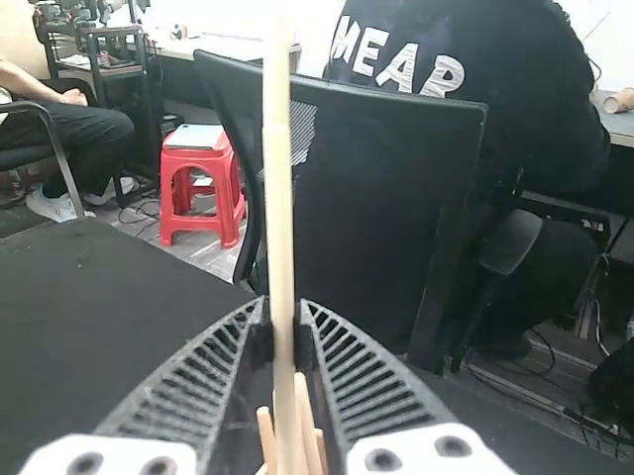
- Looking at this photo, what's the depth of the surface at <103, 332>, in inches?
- Maybe 17.2 in.
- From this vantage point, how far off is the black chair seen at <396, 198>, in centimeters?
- About 62.5 cm.
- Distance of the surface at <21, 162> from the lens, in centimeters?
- About 144.7 cm.
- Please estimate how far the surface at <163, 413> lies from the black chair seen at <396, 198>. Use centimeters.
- My estimate is 56.5 cm.
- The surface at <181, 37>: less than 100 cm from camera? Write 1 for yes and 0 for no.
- 0
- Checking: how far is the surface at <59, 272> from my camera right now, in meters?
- It's 0.508 m away.
